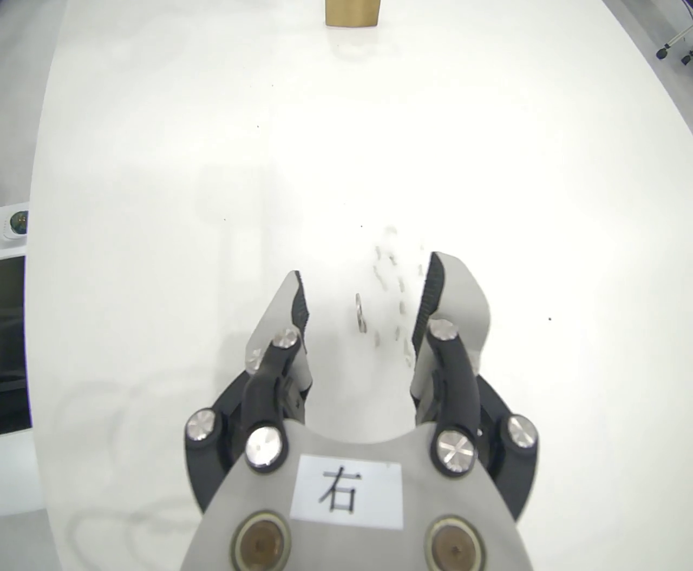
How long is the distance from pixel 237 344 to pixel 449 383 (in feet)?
0.375

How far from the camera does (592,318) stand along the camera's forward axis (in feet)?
0.510

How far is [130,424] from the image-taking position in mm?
127

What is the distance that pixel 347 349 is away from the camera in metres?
0.142

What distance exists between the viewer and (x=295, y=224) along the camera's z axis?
0.159 metres

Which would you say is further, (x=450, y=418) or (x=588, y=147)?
(x=588, y=147)

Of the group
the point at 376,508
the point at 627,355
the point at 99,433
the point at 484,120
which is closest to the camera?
the point at 376,508

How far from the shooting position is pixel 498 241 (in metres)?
0.164

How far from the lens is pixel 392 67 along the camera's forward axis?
19.7 cm

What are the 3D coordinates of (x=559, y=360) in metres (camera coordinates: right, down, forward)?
(0.123, 0.053, 0.147)

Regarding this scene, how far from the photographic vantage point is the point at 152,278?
0.482 ft

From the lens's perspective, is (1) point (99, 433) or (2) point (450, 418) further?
(1) point (99, 433)

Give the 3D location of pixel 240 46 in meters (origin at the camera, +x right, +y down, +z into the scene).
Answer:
(-0.088, -0.178, 0.196)

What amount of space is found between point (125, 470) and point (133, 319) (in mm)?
79

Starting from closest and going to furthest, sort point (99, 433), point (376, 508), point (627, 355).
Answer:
point (376, 508) < point (99, 433) < point (627, 355)

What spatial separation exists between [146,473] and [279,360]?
0.405 ft

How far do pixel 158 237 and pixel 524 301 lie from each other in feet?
0.743

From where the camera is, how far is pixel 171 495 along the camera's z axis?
0.120 m

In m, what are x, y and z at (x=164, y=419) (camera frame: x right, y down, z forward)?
(-0.098, 0.078, 0.129)

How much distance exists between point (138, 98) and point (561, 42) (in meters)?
0.370

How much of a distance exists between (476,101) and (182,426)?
11.28 inches

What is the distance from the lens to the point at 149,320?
141 mm

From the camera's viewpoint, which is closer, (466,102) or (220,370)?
(220,370)
